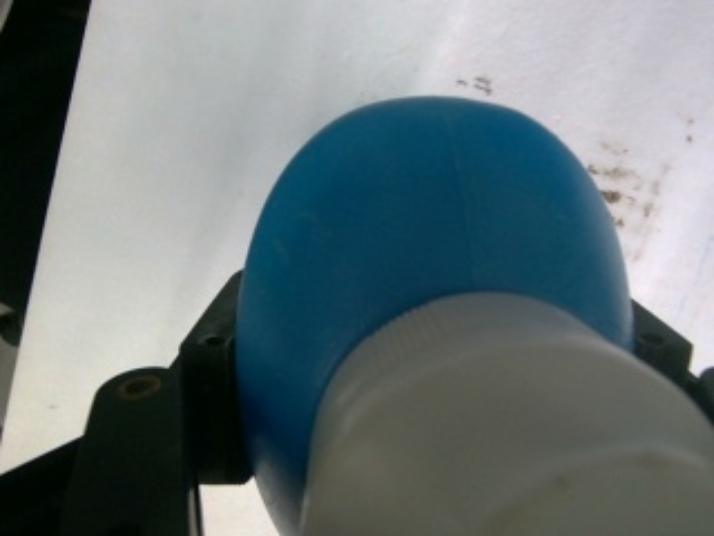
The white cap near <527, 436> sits 5.2 cm from the camera.
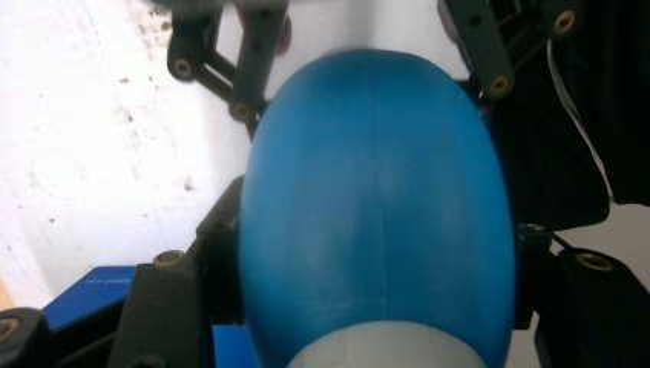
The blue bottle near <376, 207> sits 6.6 cm from the camera.
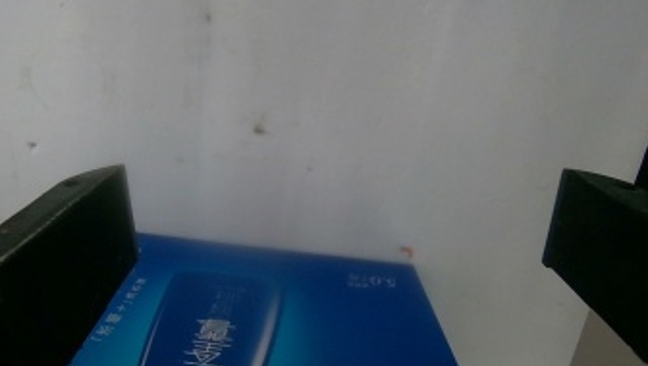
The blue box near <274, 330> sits 21.7 cm from the camera.
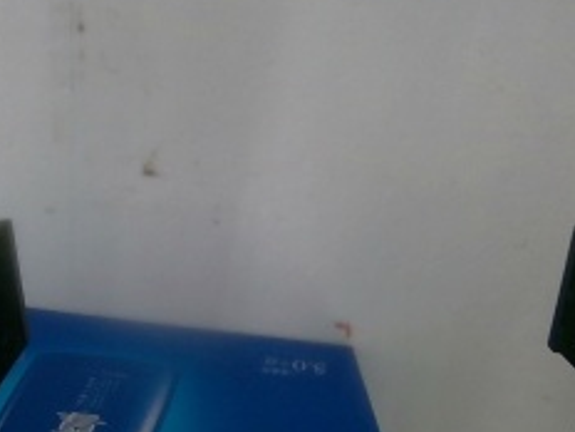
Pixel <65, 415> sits 20.4 cm from the camera.
